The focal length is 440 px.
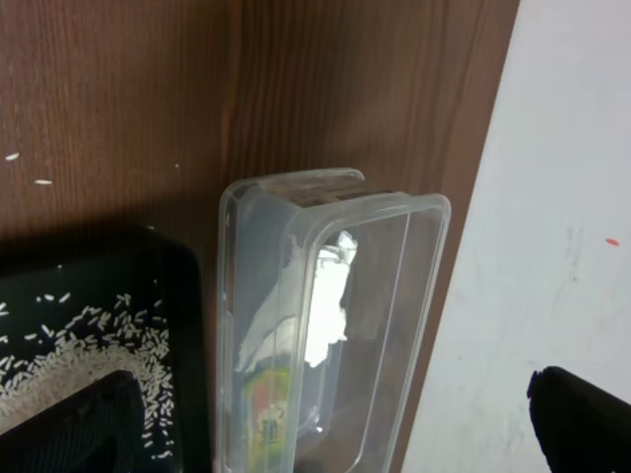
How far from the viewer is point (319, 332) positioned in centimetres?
39.4

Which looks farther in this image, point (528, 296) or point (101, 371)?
point (528, 296)

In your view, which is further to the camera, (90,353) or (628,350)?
(628,350)

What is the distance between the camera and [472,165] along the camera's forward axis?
0.517 meters

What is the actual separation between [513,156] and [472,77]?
0.108m

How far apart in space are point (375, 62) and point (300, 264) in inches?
8.00

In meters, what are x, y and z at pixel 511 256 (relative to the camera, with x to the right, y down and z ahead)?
(0.238, 0.024, 0.518)

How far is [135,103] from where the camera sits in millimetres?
257

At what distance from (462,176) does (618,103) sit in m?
0.168

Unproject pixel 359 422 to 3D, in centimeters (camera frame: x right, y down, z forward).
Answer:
(4.6, 19.3, 44.7)

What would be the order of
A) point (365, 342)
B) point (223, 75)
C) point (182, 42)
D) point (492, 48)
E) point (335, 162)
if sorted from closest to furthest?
point (182, 42) < point (223, 75) < point (335, 162) < point (365, 342) < point (492, 48)

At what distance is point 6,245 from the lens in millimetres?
239

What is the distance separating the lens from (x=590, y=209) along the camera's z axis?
443mm

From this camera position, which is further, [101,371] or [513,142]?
[513,142]

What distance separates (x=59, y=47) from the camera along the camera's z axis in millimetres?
224

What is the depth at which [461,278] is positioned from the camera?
57.7 cm

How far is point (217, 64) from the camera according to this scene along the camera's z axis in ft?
0.917

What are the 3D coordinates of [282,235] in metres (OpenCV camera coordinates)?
(-0.022, -0.001, 0.286)

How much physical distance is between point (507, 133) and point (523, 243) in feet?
0.427

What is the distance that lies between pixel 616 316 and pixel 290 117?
39.4 cm

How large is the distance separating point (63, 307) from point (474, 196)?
45.6 centimetres

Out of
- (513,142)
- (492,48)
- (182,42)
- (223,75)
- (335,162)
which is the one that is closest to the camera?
(182,42)

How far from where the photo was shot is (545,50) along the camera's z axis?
0.451 m
